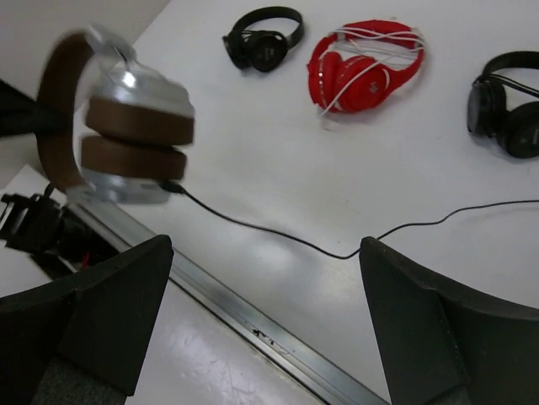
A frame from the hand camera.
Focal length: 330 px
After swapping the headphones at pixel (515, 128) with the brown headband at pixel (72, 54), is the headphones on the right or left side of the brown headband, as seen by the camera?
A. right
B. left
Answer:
B
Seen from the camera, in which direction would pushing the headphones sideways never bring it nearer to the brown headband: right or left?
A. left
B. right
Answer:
B
